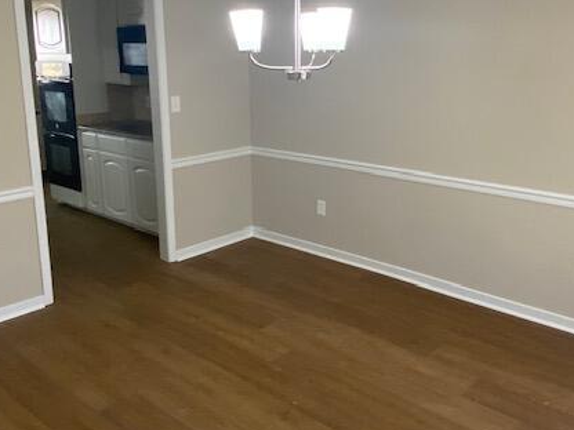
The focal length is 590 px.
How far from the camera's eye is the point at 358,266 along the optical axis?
4.45 metres

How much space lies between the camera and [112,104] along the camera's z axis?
6.01 meters

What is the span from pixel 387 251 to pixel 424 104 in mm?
1121

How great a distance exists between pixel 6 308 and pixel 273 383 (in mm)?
1837

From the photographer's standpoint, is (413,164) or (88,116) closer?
(413,164)

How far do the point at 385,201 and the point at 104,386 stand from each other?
218 cm

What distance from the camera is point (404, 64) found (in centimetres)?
379

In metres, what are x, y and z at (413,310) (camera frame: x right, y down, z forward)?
(0.81, 0.61, 3.75)

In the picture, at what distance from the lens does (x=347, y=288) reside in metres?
4.10

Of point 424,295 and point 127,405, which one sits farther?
point 424,295

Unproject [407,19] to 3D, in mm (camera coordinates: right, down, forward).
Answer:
(787, -1271, 3708)

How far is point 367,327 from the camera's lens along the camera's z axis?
3.57 metres

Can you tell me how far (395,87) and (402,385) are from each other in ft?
6.36

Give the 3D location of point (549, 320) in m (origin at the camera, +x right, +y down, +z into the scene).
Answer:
(1.58, 0.63, 3.51)

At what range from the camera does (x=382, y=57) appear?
12.8 ft

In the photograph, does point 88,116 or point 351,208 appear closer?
point 351,208

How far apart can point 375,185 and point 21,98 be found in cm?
237

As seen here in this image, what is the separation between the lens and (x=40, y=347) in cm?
341

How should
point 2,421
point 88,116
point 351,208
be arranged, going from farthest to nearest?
1. point 88,116
2. point 351,208
3. point 2,421

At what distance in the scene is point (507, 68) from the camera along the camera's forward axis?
3329 mm

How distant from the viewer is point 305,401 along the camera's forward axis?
9.42 feet

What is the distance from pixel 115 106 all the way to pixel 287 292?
3.10m

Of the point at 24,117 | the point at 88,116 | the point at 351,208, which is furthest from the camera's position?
the point at 88,116
